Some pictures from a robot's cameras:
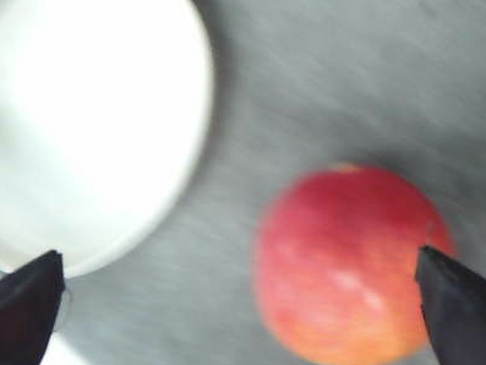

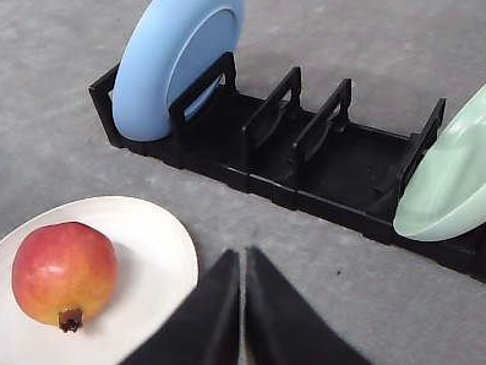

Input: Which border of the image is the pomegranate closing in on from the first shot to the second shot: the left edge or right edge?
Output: Left edge
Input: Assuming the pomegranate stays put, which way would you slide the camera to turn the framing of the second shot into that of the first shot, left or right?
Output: Left
